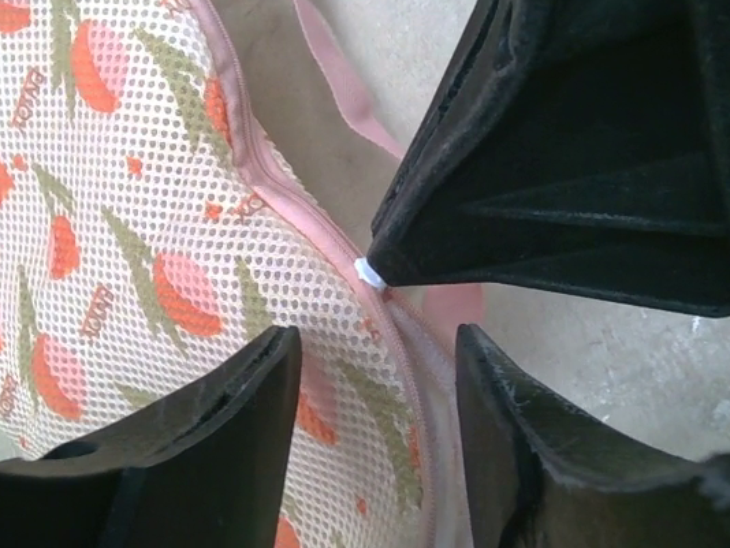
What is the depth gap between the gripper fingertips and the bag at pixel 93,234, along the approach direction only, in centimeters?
4.1 centimeters
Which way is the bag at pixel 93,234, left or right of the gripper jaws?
left
